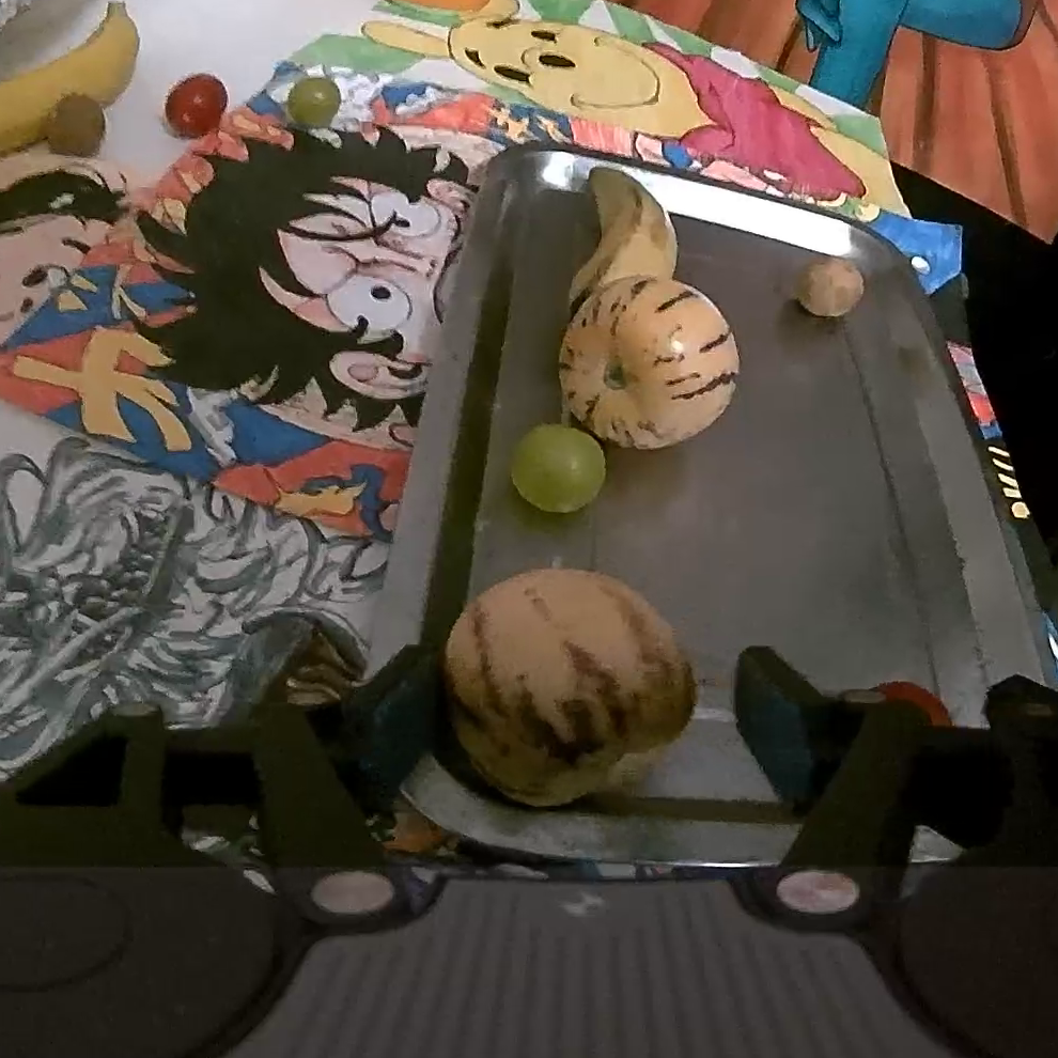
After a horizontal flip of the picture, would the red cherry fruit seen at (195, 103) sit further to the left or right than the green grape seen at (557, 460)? right
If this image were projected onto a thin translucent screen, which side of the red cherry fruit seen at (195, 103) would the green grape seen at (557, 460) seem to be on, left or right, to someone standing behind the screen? left
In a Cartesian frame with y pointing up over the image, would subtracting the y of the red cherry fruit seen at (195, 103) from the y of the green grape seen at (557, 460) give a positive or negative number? negative
